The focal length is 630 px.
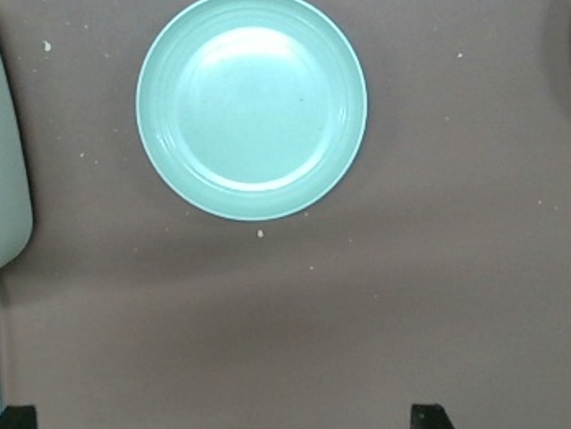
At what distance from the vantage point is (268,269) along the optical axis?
1.953ft

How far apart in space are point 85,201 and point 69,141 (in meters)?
0.057

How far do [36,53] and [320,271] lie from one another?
0.325m

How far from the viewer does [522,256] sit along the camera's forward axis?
0.598 m

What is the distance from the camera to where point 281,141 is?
56.3 cm

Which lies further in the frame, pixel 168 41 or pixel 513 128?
pixel 513 128

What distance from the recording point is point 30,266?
0.589 meters

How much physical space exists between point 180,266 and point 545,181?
0.346m

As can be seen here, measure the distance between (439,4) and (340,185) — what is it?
0.596 ft

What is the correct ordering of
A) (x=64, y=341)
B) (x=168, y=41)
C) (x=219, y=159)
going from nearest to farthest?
1. (x=168, y=41)
2. (x=219, y=159)
3. (x=64, y=341)

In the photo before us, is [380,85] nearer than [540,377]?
Yes

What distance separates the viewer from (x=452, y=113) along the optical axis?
1.860ft

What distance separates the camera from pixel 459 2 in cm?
54.6

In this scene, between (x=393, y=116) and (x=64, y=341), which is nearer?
(x=393, y=116)

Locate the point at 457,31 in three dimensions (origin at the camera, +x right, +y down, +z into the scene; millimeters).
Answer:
(151, -161, 551)

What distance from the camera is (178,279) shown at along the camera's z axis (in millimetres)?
596

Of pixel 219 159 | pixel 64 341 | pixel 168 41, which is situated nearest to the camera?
pixel 168 41

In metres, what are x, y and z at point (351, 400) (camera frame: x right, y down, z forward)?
(0.064, 0.180, 0.625)

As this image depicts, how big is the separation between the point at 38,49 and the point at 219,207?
214mm

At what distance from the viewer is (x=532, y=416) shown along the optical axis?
0.633 metres

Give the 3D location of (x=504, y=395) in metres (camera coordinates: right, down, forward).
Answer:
(0.213, 0.175, 0.628)

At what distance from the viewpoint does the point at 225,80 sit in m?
0.551

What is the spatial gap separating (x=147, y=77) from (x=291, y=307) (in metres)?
0.249
